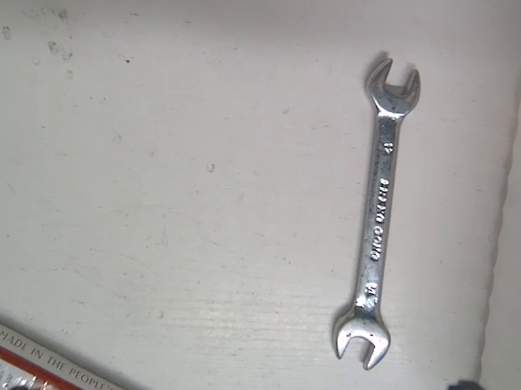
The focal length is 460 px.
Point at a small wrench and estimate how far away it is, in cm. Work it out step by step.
Location: (361, 320)
Opposite edges: (362, 338), (391, 88)
Size in pixels = √((391 - 362)² + (338 - 88)²) = 252 px
True size ≈ 12.3 cm
Depth = focal length × true size / size in pixels = 460 × 12.3 / 252 = 22.5 cm
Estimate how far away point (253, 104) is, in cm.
22.8
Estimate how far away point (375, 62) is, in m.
0.230
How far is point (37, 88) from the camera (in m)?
0.220
